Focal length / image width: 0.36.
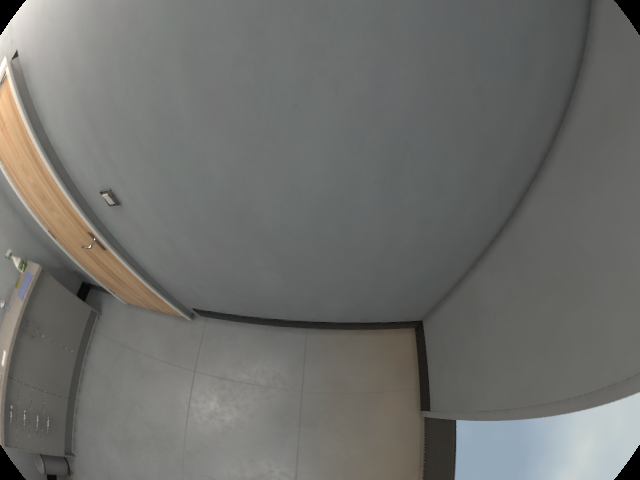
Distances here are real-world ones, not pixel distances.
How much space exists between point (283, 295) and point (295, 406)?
791mm

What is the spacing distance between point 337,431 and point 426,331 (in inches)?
34.33

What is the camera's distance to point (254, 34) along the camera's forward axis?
295mm

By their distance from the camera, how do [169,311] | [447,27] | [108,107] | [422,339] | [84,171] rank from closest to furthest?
1. [447,27]
2. [108,107]
3. [84,171]
4. [422,339]
5. [169,311]

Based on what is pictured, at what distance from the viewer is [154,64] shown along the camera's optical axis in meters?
0.31

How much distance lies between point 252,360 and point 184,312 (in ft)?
2.15

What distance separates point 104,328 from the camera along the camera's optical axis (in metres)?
1.42

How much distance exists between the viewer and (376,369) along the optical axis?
4.396 feet

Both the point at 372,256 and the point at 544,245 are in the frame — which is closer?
the point at 544,245

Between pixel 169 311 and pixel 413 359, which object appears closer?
pixel 413 359

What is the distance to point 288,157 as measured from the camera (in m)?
0.53

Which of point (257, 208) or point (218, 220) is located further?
point (218, 220)

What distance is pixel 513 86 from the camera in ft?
0.98

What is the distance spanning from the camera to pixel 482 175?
50.7 centimetres

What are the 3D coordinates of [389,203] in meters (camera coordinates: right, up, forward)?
(0.197, 0.103, 0.623)

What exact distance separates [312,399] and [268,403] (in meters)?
0.29

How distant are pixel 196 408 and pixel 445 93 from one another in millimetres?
2024

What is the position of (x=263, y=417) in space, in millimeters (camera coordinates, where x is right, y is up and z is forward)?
(-366, -1151, 1141)

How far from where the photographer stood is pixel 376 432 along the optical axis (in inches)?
41.71

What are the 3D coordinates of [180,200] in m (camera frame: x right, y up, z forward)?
(-0.455, 0.129, 0.644)

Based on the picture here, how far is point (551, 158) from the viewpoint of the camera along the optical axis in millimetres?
386

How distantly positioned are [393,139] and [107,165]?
893mm

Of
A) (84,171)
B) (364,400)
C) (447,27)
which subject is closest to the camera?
(447,27)
